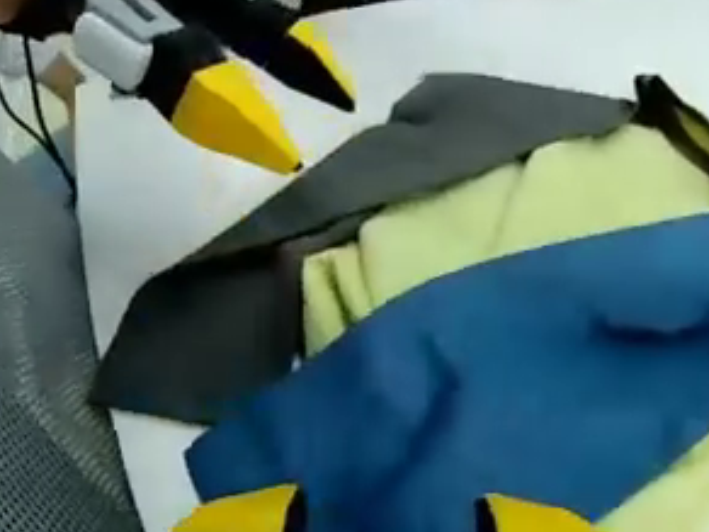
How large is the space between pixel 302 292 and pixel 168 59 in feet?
0.362

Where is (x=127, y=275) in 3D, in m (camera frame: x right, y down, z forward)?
(-0.117, 0.005, 0.247)

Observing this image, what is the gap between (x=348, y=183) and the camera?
27.1 cm

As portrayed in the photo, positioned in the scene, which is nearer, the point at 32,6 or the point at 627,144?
the point at 32,6

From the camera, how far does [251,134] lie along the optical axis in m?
0.169

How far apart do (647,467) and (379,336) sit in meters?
0.104

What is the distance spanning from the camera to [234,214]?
0.913 ft

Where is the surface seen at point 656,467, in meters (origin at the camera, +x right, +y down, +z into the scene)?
(0.102, 0.069, 0.143)

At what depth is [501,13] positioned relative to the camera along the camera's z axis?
0.555 metres

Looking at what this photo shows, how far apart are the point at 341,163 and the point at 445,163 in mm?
58

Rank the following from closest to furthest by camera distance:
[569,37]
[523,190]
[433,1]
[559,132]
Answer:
[523,190], [559,132], [569,37], [433,1]

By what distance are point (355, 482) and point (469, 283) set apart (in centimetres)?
7.7

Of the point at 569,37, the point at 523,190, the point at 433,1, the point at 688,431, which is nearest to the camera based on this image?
the point at 688,431

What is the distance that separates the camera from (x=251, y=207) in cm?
28.2

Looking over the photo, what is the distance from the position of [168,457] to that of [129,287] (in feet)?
0.330

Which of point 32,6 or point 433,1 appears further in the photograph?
point 433,1

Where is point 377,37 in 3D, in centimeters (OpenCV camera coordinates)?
(2.2, -23.3, 48.8)

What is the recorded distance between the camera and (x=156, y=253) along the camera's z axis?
25.9 cm

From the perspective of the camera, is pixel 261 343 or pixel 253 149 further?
pixel 261 343

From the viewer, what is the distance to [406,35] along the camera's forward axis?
49.3cm

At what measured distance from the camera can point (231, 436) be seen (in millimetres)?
173

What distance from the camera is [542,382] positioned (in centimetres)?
16.9

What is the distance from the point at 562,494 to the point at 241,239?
7.19 inches
